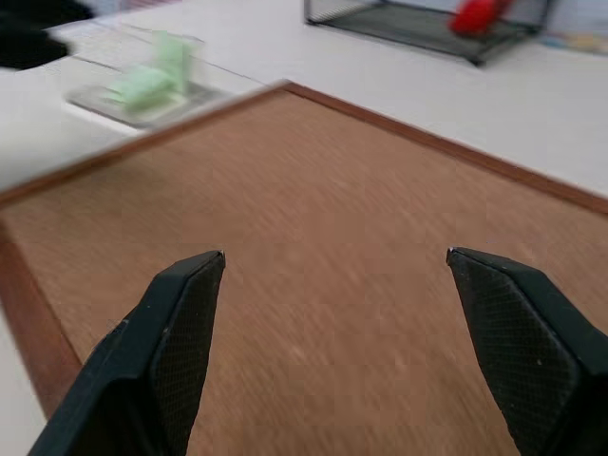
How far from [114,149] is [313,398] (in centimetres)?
24.7

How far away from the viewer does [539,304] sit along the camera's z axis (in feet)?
0.222

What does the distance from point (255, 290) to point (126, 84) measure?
30.8 cm

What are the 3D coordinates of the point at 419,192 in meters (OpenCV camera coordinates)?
(0.077, -0.023, 0.238)

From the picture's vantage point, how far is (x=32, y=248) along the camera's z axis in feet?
0.688

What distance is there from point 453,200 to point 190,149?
194 millimetres

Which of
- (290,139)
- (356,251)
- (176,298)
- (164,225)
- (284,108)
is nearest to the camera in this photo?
(176,298)

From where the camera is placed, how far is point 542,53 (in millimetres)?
451

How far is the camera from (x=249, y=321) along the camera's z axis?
6.66 inches

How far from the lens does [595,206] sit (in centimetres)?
22.0

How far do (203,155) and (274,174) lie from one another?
0.062m

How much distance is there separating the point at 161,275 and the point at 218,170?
194 millimetres

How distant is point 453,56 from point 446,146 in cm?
24.3

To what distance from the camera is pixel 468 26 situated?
0.495 meters

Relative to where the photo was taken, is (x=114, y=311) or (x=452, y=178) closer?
(x=114, y=311)

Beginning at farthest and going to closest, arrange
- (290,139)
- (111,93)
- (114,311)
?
(111,93)
(290,139)
(114,311)

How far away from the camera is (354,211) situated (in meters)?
0.226

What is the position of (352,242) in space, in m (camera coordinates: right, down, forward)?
(0.029, 0.008, 0.206)

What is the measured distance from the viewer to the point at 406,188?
0.241 metres

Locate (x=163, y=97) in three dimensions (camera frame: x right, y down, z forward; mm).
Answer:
(-139, -135, 383)

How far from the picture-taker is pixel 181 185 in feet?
0.825

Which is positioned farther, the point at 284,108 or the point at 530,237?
the point at 284,108

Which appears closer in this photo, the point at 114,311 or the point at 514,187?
the point at 114,311
